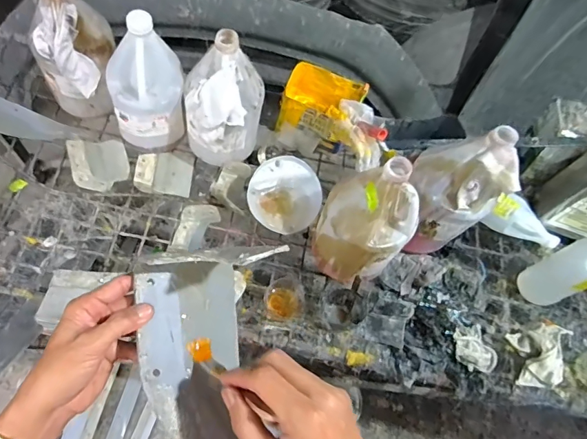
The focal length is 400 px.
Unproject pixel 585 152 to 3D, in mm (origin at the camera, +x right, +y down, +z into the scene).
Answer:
(580, -128, 931)

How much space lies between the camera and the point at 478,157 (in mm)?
699

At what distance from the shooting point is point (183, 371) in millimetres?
328

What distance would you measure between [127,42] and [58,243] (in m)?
0.412

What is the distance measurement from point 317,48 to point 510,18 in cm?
63.4

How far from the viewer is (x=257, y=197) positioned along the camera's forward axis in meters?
0.842

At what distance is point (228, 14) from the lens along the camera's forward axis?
4.855 feet

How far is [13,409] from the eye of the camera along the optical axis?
27.6 centimetres

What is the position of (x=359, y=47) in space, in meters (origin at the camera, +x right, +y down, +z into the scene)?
(0.221, -0.610, 1.569)

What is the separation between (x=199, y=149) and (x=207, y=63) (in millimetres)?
217

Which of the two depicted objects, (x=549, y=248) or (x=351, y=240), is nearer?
(x=351, y=240)

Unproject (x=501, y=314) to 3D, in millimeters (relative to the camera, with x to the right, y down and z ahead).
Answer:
(427, 205, 900)

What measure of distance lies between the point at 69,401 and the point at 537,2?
1.648m

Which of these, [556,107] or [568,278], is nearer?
[568,278]

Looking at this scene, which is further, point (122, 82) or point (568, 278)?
point (568, 278)

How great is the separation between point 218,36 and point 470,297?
0.699 metres

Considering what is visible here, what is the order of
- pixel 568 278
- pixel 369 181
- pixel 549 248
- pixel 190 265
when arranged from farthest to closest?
pixel 549 248 > pixel 568 278 > pixel 369 181 > pixel 190 265

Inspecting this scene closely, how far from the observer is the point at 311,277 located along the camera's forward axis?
2.702ft

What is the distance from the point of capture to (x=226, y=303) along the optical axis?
38.1 centimetres

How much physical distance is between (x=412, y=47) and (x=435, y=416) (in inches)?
59.70

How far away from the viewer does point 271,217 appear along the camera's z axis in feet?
2.837

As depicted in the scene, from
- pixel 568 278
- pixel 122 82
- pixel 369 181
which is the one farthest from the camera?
pixel 568 278

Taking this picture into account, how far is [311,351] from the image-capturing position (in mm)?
770
